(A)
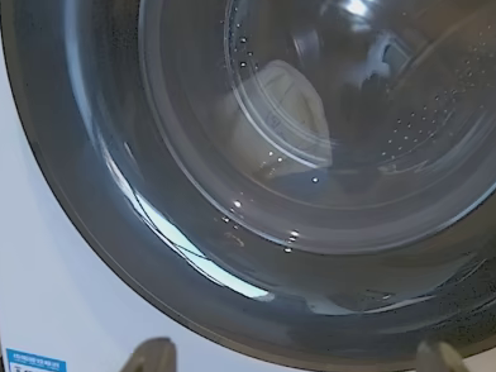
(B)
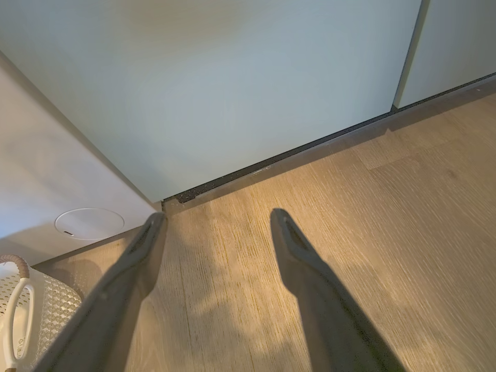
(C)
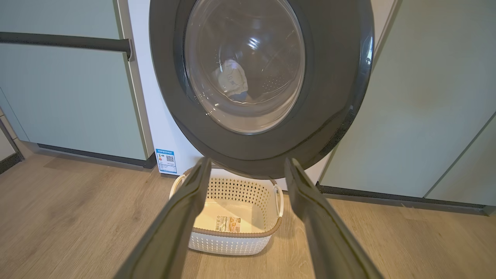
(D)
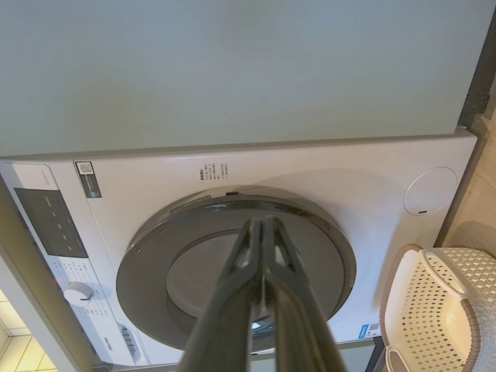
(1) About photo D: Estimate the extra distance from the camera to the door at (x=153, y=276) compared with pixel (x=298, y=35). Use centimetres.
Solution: 20.2 centimeters
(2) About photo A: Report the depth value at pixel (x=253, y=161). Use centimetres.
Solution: 53.4 centimeters
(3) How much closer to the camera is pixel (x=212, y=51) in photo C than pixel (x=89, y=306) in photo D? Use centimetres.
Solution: 14.1 centimeters
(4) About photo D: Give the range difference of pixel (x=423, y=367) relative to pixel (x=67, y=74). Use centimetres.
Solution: 20.5 centimeters
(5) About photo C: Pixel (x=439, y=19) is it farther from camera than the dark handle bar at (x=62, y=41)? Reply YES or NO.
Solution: NO
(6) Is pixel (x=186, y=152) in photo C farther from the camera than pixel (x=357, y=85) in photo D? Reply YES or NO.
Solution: YES
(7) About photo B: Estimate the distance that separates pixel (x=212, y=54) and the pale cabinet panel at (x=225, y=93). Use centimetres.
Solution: 4.9 centimeters
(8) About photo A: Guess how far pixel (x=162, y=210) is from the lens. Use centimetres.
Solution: 53.3 centimeters
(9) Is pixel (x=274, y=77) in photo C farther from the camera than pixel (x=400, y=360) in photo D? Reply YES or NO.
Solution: NO
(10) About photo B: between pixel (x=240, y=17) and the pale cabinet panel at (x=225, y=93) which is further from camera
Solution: the pale cabinet panel at (x=225, y=93)
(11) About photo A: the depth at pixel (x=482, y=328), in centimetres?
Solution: 46.7 centimeters
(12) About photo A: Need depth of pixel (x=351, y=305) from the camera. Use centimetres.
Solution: 50.4 centimeters
